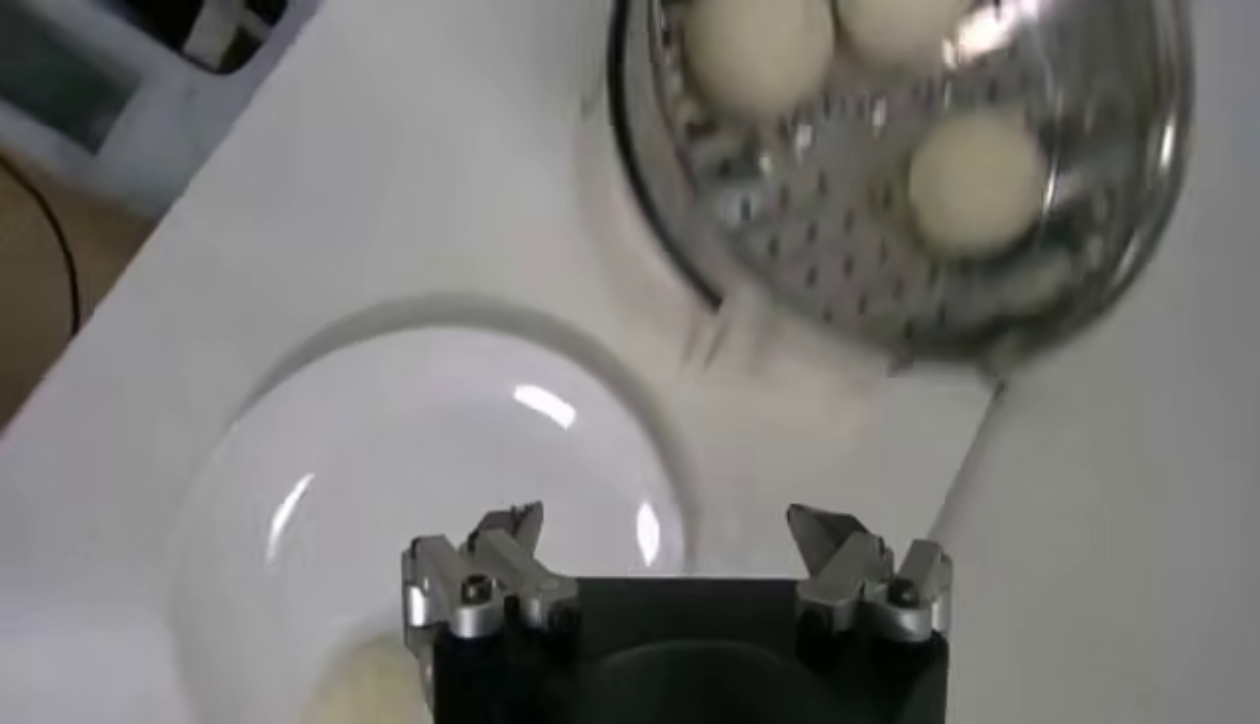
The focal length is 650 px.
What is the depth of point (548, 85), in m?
0.462
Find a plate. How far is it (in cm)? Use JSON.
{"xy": [443, 423], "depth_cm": 43.1}
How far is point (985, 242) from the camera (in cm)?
35.3
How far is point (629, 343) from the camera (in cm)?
47.6
